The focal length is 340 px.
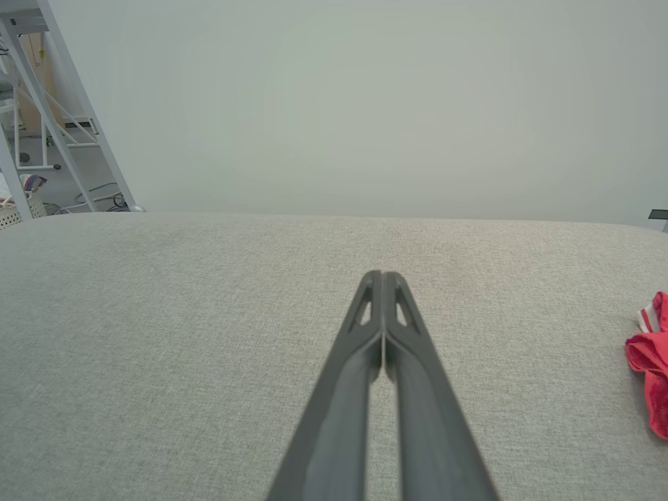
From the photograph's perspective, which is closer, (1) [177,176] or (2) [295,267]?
(2) [295,267]

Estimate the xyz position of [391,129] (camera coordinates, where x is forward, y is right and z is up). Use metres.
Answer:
(0.623, 0.107, 0.225)

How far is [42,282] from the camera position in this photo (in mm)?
422

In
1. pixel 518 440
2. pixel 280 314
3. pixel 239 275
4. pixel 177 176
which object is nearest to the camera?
pixel 518 440

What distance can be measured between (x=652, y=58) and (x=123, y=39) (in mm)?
911

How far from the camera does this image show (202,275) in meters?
0.393

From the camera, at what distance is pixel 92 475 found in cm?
23.3

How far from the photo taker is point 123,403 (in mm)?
272

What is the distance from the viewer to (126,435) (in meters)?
0.251

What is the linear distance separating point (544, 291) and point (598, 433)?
0.473 feet

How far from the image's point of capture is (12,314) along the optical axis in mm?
379

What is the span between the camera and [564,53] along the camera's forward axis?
1.583ft

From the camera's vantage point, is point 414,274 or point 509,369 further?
point 414,274

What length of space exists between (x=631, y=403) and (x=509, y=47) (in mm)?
516

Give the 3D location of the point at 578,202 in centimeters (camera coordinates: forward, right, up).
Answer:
(60.5, 46.9, 9.3)

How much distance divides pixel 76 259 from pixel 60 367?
194mm

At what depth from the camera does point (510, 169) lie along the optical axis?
60.5 cm

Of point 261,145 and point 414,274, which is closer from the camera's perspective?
point 414,274

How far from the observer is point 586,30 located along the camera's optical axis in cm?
45.7

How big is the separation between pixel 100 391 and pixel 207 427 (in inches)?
4.03

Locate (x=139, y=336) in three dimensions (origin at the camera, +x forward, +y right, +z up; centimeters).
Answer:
(32.7, -17.5, -7.8)

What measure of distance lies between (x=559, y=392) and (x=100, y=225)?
631 millimetres

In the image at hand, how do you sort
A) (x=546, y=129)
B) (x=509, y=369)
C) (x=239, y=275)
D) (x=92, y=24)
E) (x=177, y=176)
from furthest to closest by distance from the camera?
(x=177, y=176) > (x=92, y=24) > (x=546, y=129) > (x=239, y=275) > (x=509, y=369)
